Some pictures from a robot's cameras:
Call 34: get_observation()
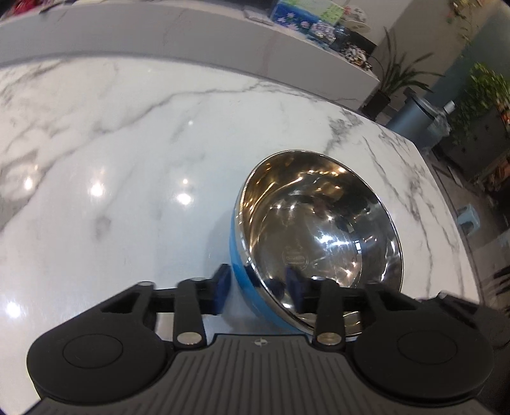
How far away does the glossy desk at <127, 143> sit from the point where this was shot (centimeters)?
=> 19.5 cm
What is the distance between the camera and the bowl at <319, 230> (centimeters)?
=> 17.4 cm
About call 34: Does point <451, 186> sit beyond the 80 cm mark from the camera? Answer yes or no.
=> yes
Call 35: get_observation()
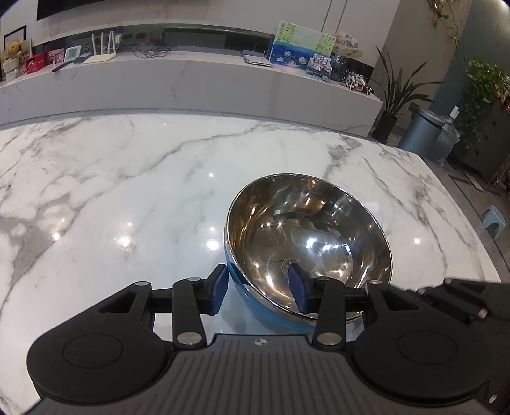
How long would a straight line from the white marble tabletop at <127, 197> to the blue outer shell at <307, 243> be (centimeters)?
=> 19.5 cm
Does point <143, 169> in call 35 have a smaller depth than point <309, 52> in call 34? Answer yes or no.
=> yes
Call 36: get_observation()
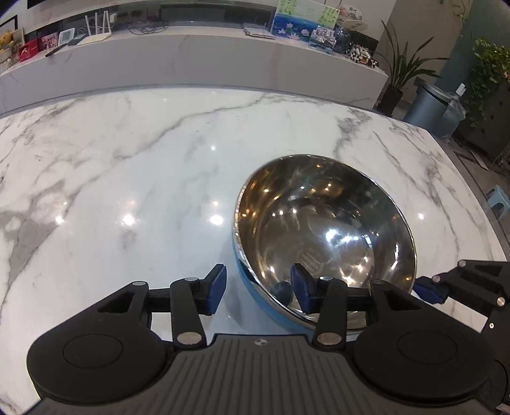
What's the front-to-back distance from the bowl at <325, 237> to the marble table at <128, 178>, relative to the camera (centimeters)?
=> 3.8 cm
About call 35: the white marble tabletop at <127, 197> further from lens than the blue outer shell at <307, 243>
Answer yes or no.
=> yes
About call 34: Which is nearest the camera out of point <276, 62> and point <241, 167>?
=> point <241, 167>
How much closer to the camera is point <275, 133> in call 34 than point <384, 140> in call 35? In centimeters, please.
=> 127.2 cm
